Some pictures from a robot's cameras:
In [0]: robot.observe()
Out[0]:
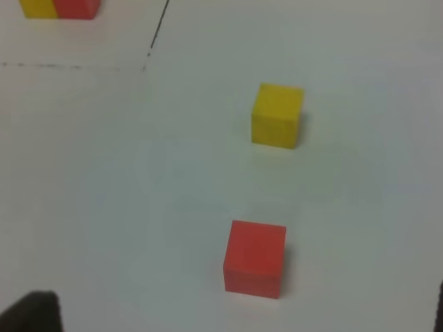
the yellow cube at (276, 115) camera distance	44 centimeters
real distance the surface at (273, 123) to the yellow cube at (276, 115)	1 centimeter
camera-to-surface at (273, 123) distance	45 centimeters
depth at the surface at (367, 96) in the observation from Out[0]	51 centimeters
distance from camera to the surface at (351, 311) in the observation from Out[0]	36 centimeters
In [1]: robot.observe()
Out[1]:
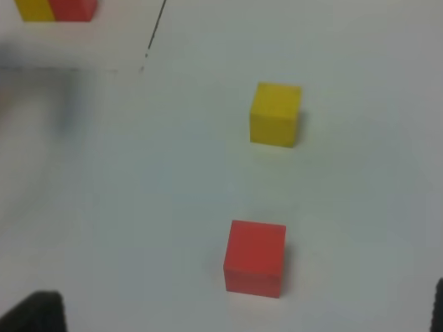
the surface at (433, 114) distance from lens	48 centimeters
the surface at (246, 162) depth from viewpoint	46 centimeters
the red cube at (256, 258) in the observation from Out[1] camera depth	35 centimeters
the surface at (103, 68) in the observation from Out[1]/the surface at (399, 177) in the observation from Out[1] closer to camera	the surface at (399, 177) in the observation from Out[1]
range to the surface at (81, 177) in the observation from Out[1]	46 centimeters
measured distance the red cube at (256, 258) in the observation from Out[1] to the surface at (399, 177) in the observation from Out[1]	16 centimeters
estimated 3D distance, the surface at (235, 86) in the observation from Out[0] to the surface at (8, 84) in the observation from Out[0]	24 centimeters
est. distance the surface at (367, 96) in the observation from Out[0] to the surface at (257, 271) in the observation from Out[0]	24 centimeters
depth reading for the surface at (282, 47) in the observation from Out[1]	56 centimeters
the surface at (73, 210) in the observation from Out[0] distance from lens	43 centimeters
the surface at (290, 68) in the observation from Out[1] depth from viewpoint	54 centimeters
